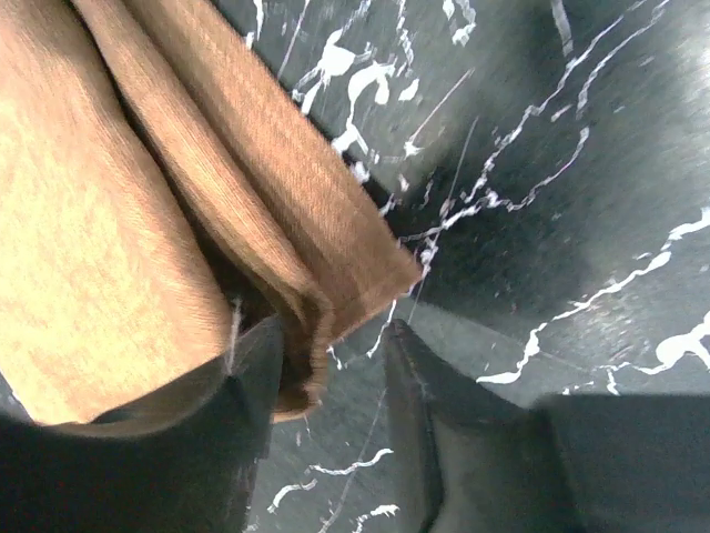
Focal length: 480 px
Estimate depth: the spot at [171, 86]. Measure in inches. 6.2 inches
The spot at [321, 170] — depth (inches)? 6.0 inches
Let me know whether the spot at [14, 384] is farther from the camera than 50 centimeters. No
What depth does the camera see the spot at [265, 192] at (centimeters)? 16.3 centimeters
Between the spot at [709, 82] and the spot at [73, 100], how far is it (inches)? 7.6 inches
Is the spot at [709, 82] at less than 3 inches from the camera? No
